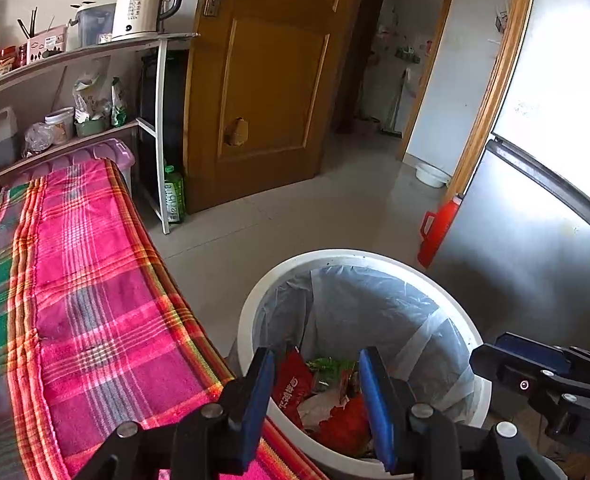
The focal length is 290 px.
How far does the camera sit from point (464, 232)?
581mm

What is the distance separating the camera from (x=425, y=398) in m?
0.278

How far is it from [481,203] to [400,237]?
0.815 meters

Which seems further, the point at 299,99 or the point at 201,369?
the point at 299,99

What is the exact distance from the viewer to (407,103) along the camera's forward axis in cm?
315.9

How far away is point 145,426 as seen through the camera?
0.111m

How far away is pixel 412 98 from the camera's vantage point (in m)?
3.087

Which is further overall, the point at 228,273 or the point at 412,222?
the point at 412,222

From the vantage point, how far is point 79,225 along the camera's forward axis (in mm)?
233

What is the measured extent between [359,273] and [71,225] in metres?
0.325

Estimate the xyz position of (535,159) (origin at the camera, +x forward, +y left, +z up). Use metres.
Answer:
(0.412, -0.463, 0.181)

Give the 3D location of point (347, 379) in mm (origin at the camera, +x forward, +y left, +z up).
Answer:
(346, -67, -181)

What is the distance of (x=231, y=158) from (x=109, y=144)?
1.743 ft

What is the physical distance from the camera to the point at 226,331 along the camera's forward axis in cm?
76.7

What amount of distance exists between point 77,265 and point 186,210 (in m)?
1.016

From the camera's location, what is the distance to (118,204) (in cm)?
27.1

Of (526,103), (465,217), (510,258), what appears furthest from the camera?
(465,217)
